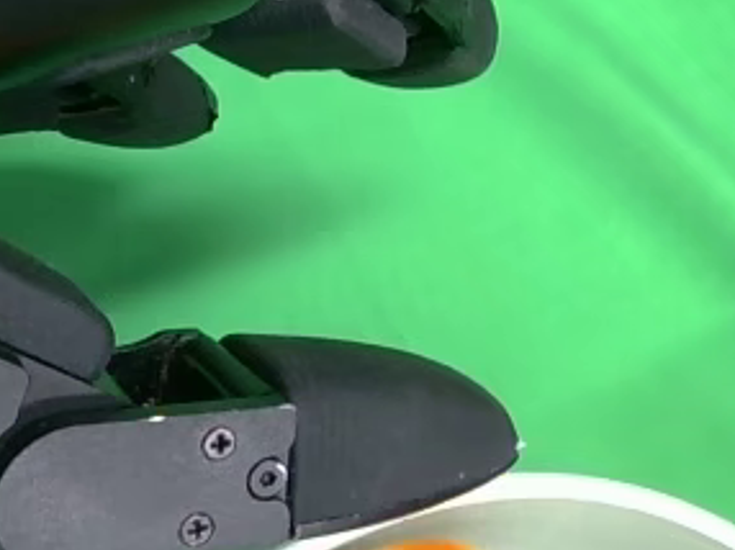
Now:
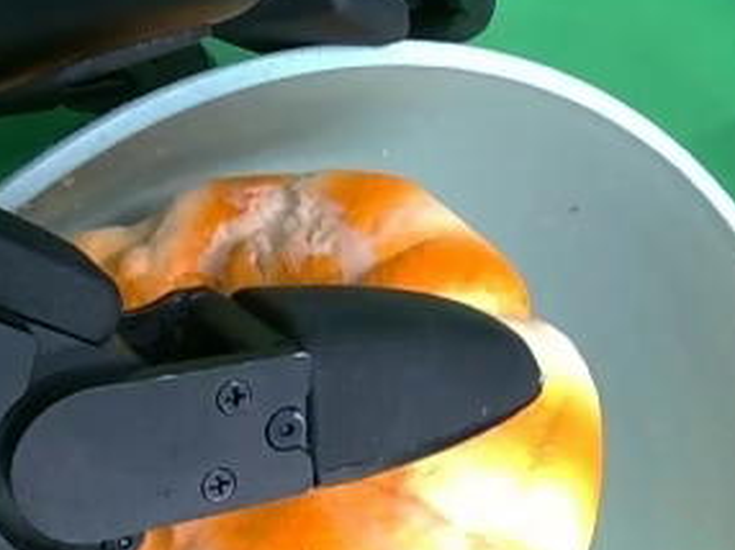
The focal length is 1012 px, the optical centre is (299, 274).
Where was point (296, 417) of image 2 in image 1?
moved
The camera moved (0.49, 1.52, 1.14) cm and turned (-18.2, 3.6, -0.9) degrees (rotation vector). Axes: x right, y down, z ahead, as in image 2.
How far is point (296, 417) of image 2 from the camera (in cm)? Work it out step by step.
Same point in image 1: it moved, so can't triangulate
Depth by eye: about 12.0 cm
